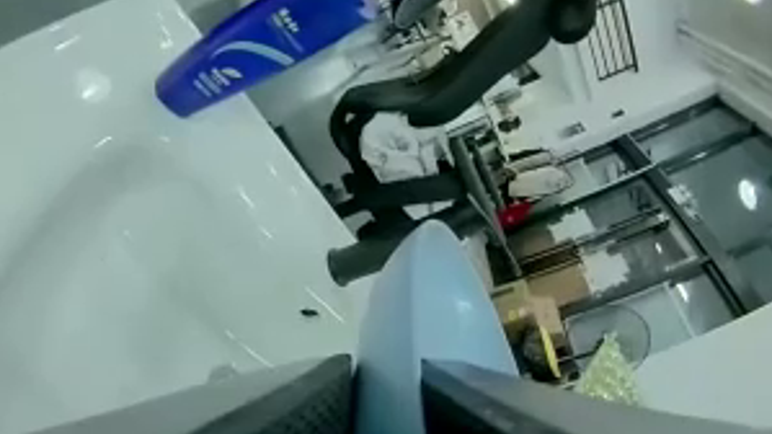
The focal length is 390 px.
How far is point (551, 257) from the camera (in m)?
4.45
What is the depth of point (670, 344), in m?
3.10
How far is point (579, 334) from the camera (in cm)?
354.8
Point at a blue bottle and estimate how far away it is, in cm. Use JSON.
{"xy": [326, 1], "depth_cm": 24.2}
